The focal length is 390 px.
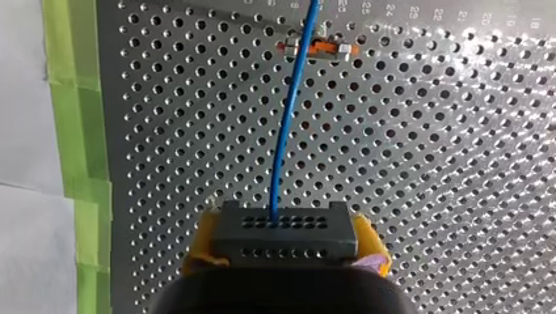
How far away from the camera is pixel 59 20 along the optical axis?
354mm

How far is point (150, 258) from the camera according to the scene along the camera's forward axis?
43.8 centimetres

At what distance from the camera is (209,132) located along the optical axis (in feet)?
1.251

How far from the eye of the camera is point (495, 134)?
36.3 centimetres

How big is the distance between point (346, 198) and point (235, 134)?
13.0cm

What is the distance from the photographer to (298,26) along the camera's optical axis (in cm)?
34.2

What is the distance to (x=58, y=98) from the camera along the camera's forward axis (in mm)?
380

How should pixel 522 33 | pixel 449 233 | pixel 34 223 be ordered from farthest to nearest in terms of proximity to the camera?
1. pixel 34 223
2. pixel 449 233
3. pixel 522 33

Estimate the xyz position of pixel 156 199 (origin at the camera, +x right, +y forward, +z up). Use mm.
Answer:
(-128, 411, -33)

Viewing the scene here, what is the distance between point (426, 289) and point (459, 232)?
7.8cm

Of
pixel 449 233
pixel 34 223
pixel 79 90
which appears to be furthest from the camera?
pixel 34 223

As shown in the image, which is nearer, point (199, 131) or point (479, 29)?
point (479, 29)

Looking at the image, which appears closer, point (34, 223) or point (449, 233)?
point (449, 233)

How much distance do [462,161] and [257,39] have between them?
221 mm

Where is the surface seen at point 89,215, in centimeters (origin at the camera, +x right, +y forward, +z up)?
(-20.3, 42.4, -5.1)

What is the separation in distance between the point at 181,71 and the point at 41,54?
13.0 centimetres

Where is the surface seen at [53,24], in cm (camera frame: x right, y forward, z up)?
(-20.3, 35.6, 12.9)

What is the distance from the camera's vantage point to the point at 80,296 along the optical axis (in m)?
0.465

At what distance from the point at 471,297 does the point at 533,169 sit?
152 mm

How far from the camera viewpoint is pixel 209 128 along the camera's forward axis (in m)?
0.381

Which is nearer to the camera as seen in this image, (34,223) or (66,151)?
(66,151)

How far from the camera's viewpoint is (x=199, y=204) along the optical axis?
0.413 meters

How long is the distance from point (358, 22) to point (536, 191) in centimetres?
23.5
